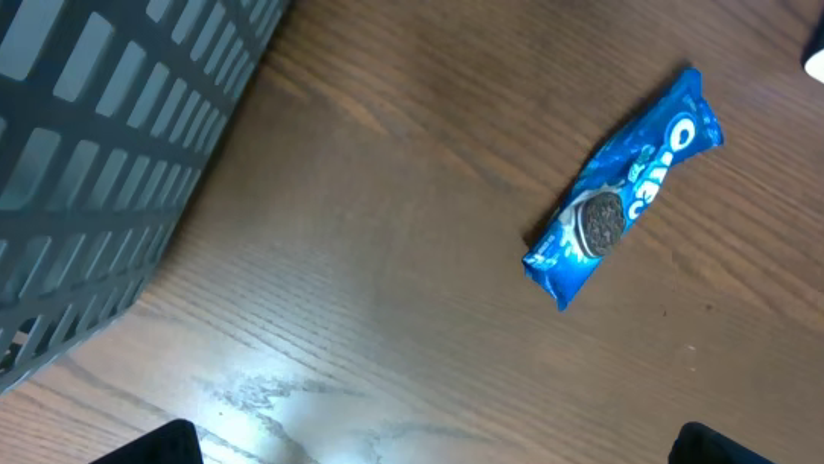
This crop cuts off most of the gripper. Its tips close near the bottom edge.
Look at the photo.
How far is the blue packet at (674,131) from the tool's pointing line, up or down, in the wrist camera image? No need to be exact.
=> up 12 millimeters
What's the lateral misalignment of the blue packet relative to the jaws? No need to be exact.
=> right 167 millimeters
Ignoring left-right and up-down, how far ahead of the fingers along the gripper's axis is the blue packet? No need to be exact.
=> approximately 278 millimeters
